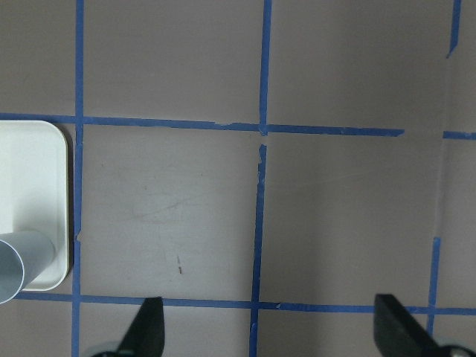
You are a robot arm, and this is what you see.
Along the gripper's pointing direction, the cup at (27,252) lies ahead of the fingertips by 22.8cm.
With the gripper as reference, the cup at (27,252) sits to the left.
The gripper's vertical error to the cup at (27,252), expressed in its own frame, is 5.2cm down.
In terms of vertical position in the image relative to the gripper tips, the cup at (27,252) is further up.
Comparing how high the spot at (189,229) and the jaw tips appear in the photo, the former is higher.
